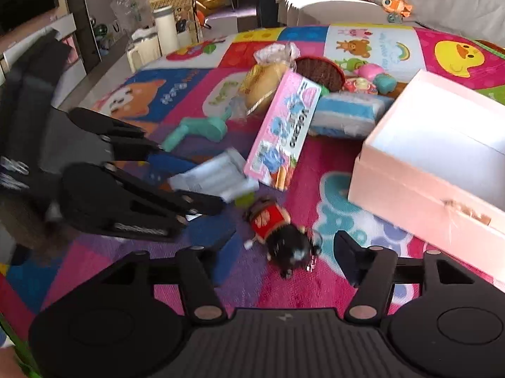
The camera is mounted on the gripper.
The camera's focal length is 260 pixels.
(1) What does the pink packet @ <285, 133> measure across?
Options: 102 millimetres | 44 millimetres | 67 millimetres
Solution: 44 millimetres
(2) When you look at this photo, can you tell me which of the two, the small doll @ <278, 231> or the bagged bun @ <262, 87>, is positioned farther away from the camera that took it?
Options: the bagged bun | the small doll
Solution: the bagged bun
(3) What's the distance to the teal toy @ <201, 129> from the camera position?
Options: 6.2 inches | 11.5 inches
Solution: 11.5 inches
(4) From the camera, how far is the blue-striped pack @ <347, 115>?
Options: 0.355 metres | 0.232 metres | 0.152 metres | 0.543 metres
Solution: 0.232 metres
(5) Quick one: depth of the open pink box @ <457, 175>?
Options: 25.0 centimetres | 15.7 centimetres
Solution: 25.0 centimetres
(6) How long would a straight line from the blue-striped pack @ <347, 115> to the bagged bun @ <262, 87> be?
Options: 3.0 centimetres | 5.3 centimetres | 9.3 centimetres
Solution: 9.3 centimetres
